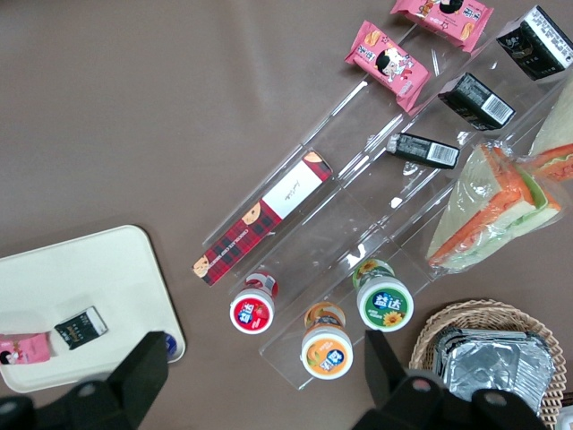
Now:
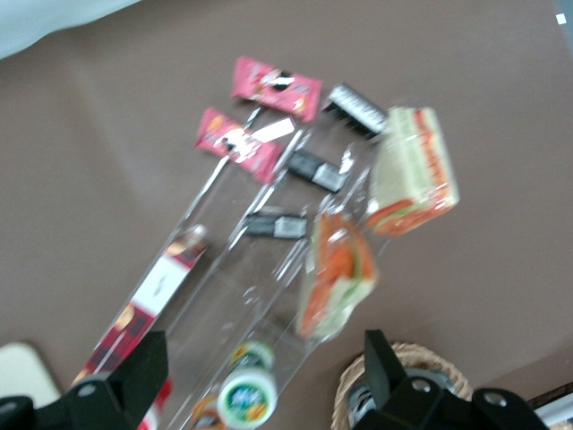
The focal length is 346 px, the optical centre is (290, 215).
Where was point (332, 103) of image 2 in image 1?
[519, 29]
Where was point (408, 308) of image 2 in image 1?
[510, 269]
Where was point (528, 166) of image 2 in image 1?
out of view
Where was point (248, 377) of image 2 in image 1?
[394, 285]
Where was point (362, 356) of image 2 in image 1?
[453, 304]
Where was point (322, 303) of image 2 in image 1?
[482, 228]
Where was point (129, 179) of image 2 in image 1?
[261, 86]
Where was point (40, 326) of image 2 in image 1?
[153, 215]
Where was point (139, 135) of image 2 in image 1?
[280, 42]
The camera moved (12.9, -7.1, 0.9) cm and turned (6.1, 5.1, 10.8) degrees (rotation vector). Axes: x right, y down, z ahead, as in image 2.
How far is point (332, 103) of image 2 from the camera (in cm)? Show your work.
Same point in image 1: (519, 29)
Lens distortion: small
With the camera's turn undone = (519, 29) rotated by (-6.1, -5.1, -10.8) degrees = (436, 49)
Disparity in x = 436 - 332 = 104 px
Pixels from centre = 436 - 290 = 146 px
Depth = (focal length * move right - pixels from centre * move ahead) / disparity = (346 * 12.9 - 146 * 0.9) / 104 = (4463.4 - 131.4) / 104 = 4332 / 104 = 41.7 cm
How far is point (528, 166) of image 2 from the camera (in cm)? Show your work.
Same point in image 1: out of view, so can't triangulate
Depth by eye ~ 56.3 cm
